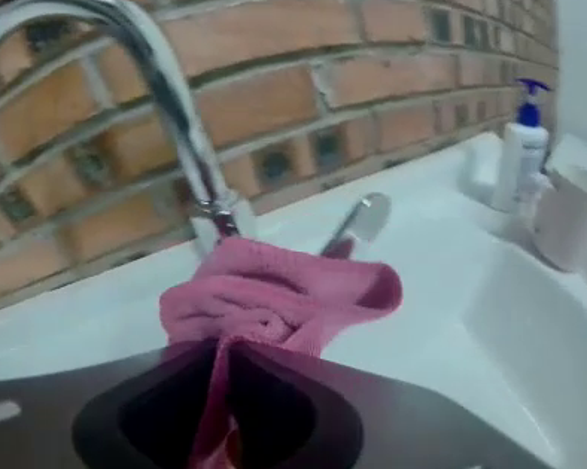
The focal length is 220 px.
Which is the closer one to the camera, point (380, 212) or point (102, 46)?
point (102, 46)

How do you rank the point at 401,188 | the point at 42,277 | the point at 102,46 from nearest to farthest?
the point at 102,46 < the point at 42,277 < the point at 401,188

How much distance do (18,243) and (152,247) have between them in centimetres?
14.8

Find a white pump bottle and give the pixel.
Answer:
[517,146]

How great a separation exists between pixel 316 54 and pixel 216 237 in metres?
0.182

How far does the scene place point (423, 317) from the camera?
0.210 metres

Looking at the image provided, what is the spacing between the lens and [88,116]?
0.367 feet

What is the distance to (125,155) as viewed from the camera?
0.141m

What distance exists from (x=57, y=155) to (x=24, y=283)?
16.7cm

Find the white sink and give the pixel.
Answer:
[553, 349]

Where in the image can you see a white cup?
(571, 218)

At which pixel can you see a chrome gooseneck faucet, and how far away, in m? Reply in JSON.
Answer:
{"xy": [145, 45], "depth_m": 0.068}

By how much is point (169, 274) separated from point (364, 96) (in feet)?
0.872

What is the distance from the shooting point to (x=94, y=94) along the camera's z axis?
10.7cm

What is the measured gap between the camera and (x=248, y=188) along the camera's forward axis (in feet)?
0.684

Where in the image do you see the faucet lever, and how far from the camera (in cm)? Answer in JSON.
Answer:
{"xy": [358, 221], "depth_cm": 24.7}

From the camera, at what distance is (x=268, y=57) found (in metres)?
0.159

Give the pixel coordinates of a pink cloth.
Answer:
[264, 300]

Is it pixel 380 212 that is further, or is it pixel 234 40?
pixel 380 212

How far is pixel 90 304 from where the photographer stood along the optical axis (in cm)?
16.1

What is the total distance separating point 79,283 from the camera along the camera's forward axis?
0.545 ft

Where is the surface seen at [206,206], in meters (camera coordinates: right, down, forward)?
(-0.051, -0.017, 0.127)

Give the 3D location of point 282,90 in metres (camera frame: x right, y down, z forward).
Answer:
(-0.004, -0.124, 0.178)
